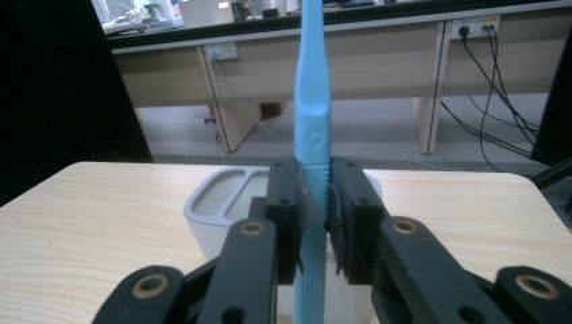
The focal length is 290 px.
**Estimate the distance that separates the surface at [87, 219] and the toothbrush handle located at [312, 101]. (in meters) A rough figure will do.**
0.47 meters

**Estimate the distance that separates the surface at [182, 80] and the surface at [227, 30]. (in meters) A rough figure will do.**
0.70 meters

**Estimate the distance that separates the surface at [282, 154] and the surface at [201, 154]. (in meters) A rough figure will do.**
0.54 meters

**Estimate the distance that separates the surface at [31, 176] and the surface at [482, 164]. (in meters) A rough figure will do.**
1.99 meters

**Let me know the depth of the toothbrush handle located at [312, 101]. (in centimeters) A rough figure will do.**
9 centimeters

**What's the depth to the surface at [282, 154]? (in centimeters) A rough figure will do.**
177 centimeters

